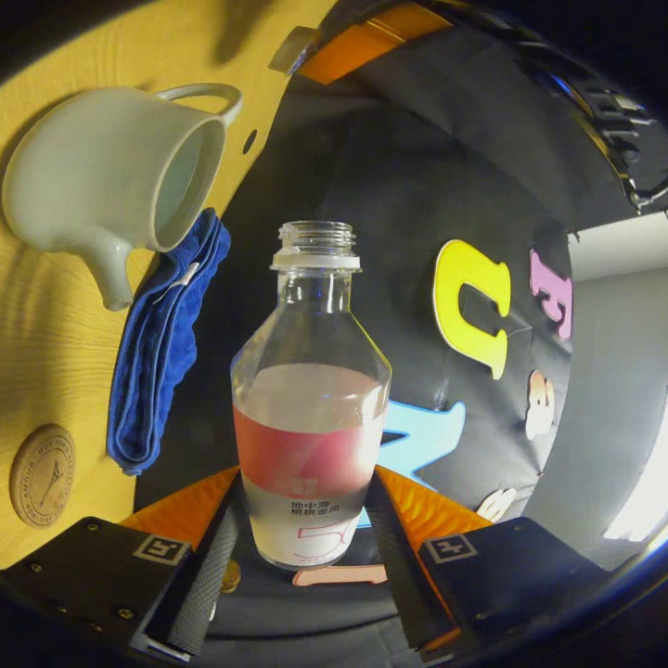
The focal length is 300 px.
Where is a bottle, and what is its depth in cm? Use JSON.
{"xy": [309, 372], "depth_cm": 8.9}
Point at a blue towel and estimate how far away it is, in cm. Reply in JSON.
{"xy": [157, 351], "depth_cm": 20.1}
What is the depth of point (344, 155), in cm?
50.2
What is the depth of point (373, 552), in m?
0.483
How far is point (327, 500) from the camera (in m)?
0.094
